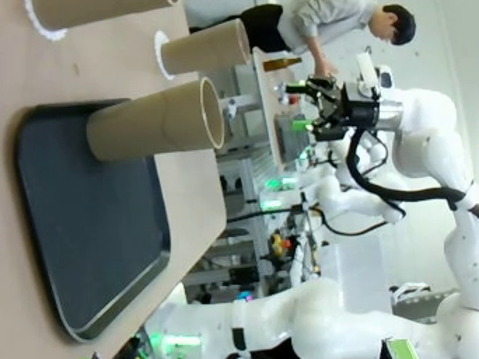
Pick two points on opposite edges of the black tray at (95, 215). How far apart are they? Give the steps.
Physical size ≈ 26.1 cm
Opposite edges: (71, 104), (117, 312)
Size in pixels = √((117 − 71)² + (312 − 104)²) = 213 px
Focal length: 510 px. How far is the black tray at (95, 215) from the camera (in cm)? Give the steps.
Distance from the camera = focal length × physical size ÷ size in pixels = 510 × 26.1 ÷ 213 = 62.5 cm
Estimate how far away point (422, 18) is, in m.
4.927
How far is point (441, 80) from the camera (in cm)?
496.9
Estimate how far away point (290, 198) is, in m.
2.676
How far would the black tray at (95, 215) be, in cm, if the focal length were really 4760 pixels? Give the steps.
Distance from the camera = focal length × physical size ÷ size in pixels = 4760 × 26.1 ÷ 213 = 583.3 cm
